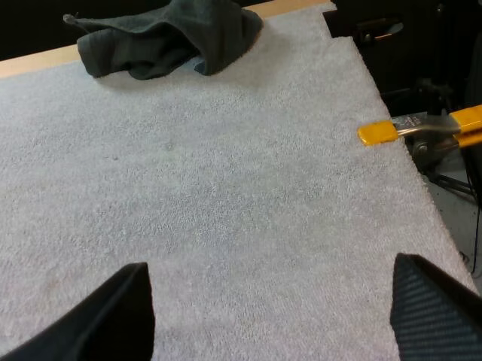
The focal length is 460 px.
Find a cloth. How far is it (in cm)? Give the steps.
Location: (147, 44)
Edges: (78, 45), (258, 33)
Size in the image = sqrt((258 - 78)^2 + (45 - 33)^2) = 180 px
Physical size ≈ 23.7 cm
Distance = focal length * physical size / size in the image = 460 * 23.7 / 180 = 60.6 cm
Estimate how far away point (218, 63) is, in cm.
58.6
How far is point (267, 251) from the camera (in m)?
0.40
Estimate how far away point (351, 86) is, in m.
0.53
